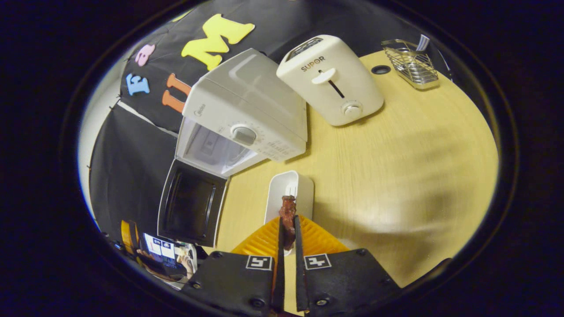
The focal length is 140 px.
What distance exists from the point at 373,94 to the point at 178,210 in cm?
65.9

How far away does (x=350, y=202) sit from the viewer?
178 millimetres

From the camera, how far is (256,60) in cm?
26.0

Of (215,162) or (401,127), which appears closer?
(401,127)

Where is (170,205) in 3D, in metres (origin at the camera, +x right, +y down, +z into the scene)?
(-0.418, 0.183, 0.370)

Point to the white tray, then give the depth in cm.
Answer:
(291, 187), 25.3 cm

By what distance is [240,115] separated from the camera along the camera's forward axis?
0.187 m

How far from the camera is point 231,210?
44.4 centimetres

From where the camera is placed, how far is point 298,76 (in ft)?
0.511

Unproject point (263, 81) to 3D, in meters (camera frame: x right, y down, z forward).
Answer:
(-0.042, -0.181, 0.240)

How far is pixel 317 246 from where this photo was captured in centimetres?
8.0

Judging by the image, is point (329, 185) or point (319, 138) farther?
point (319, 138)

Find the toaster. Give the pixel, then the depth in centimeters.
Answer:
(332,79), 14.4 centimeters

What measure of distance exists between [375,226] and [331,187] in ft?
0.329

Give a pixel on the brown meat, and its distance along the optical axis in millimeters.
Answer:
[288, 215], 134 millimeters

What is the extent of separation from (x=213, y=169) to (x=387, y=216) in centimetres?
55.3

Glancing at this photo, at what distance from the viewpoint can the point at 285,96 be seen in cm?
27.6

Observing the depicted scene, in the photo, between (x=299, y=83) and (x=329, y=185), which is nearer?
(x=299, y=83)

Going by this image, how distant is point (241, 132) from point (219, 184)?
389 millimetres

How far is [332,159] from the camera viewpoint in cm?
23.7
